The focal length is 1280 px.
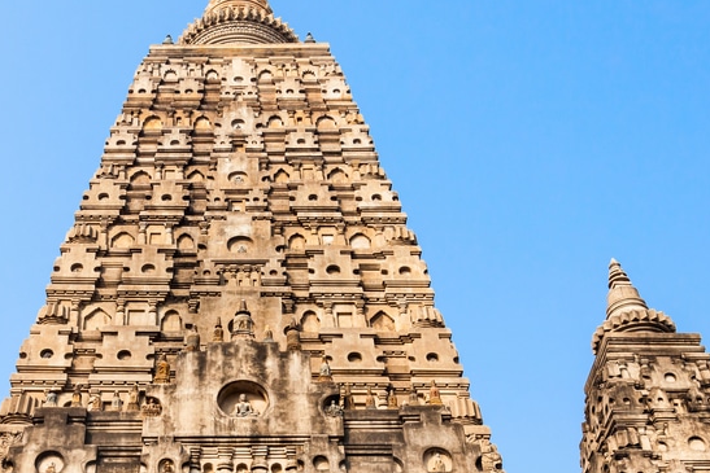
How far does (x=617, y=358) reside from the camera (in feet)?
117

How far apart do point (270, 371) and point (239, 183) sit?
9.84m

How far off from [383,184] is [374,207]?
1.09 metres

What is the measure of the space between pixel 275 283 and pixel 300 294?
34.8 inches

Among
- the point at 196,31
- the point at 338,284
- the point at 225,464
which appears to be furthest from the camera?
the point at 196,31

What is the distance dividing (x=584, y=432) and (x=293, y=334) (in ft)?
37.0

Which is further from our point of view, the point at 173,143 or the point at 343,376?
the point at 173,143

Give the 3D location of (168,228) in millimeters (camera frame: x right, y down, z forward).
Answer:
(-5007, -215, 34152)

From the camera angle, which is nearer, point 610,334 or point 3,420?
point 3,420

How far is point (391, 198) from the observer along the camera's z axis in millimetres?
35266

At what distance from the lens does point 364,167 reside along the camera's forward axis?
36.9m

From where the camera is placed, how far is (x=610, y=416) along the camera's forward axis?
112 ft

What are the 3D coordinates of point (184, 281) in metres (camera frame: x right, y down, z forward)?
(-4.37, 1.16, 32.75)

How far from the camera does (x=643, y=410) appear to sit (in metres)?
34.1

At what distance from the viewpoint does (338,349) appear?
30.5 meters

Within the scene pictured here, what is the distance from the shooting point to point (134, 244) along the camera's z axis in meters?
33.4

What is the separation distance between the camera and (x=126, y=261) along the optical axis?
32948 mm

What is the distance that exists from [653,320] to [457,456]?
12.5 m

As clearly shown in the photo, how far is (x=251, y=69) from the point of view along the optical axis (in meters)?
42.1

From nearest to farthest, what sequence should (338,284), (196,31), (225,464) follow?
(225,464), (338,284), (196,31)

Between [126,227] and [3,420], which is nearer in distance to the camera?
[3,420]

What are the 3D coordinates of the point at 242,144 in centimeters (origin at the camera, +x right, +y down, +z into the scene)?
(-332, -271, 3770)

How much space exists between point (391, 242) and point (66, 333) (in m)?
8.97
